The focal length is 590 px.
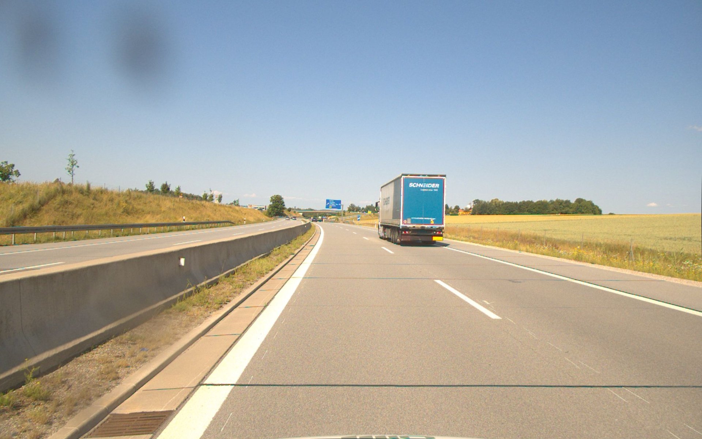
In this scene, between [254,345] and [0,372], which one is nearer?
[0,372]

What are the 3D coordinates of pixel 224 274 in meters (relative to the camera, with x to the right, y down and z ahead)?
(-3.13, 1.31, 13.96)

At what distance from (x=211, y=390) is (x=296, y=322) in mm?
3545

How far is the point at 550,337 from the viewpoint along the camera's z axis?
778cm

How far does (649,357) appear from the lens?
21.8 feet

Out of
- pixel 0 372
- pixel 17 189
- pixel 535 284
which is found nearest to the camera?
pixel 0 372

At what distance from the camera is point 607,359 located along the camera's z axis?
6626 millimetres

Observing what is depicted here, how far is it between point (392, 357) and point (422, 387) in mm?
1197

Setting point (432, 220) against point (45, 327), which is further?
point (432, 220)

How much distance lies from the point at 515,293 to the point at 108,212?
47934 mm

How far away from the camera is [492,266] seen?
19.3m

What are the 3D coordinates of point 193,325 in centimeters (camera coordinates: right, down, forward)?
(-231, 147, 834)

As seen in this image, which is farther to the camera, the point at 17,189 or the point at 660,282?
the point at 17,189

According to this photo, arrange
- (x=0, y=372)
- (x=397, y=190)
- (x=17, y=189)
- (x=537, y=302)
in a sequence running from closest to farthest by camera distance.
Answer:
(x=0, y=372)
(x=537, y=302)
(x=397, y=190)
(x=17, y=189)

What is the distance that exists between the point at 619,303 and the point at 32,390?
9754 mm

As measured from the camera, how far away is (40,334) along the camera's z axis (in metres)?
5.62

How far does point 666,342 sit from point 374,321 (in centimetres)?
391

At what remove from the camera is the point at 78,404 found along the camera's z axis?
4.74 m

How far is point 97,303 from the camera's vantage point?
23.0ft

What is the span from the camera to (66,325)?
6.14 metres

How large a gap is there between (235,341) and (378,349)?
1.82 metres

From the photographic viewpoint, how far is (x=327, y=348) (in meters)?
7.07

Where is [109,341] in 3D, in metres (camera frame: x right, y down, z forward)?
(-2.89, 1.40, 6.89)
